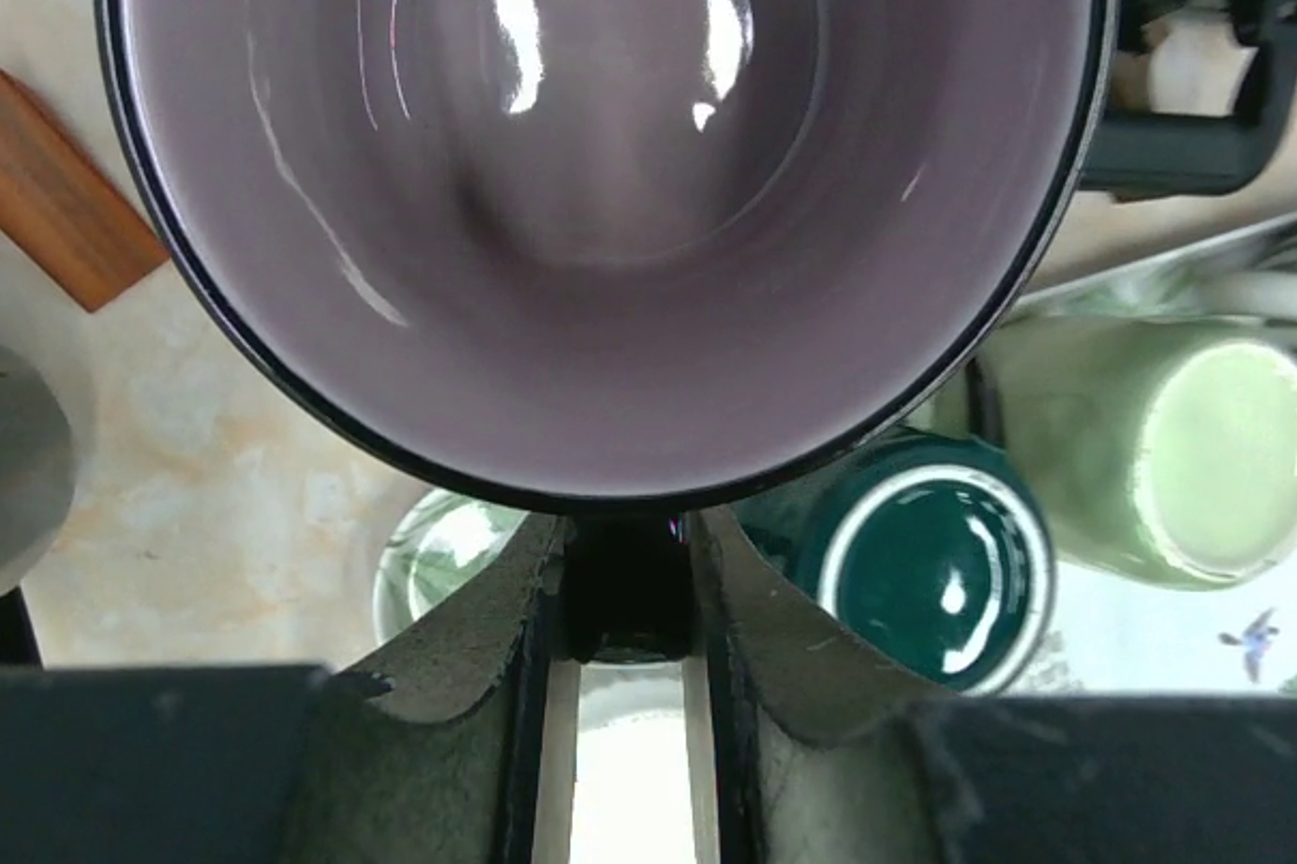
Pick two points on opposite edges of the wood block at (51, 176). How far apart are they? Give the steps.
True size ≈ 3.0 cm
Edge pixels: (0, 227), (79, 149)
Apparent size = √((79 − 0)² + (227 − 149)²) = 111 px
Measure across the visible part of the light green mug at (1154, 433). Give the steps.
True size ≈ 7.7 cm
Edge pixels: (1154, 322), (1154, 584)
Apparent size = 584 − 322 = 262 px
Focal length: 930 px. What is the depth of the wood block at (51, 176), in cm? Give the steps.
Depth = focal length × true size / apparent size = 930 × 3.0 / 111 = 25.1 cm
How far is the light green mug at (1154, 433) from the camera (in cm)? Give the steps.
Depth = focal length × true size / apparent size = 930 × 7.7 / 262 = 27.3 cm
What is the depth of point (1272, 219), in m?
0.359
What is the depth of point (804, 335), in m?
0.123
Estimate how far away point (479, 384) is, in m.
0.115
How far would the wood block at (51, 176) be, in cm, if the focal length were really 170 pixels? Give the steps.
Depth = focal length × true size / apparent size = 170 × 3.0 / 111 = 4.6 cm
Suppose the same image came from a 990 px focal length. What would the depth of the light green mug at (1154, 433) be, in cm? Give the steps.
Depth = focal length × true size / apparent size = 990 × 7.7 / 262 = 29.1 cm
